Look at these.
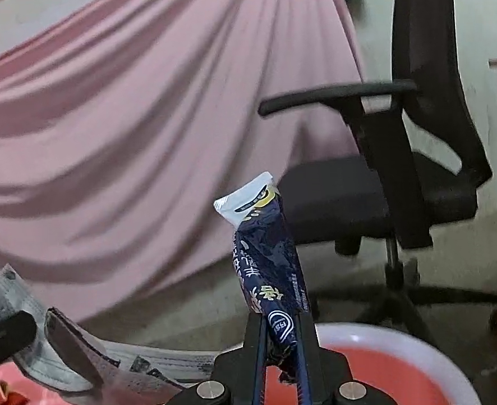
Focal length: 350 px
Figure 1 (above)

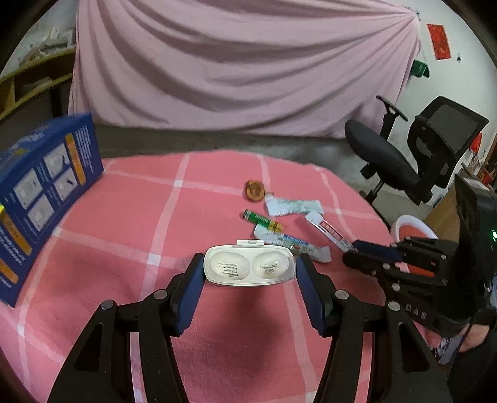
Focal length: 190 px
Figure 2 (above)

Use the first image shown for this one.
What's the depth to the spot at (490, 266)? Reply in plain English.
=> The spot at (490, 266) is at a depth of 39.4 in.
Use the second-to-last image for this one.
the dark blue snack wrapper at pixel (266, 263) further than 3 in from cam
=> Yes
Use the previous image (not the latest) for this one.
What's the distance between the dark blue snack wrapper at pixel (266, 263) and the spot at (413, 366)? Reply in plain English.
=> Between the dark blue snack wrapper at pixel (266, 263) and the spot at (413, 366), the distance is 7.5 in.
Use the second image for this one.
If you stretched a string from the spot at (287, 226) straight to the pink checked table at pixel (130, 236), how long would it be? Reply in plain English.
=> The distance separating the spot at (287, 226) and the pink checked table at pixel (130, 236) is roughly 6.2 in.
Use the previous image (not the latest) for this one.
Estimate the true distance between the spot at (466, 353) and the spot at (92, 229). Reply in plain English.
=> Taking depth into account, the spot at (466, 353) and the spot at (92, 229) are 45.2 in apart.
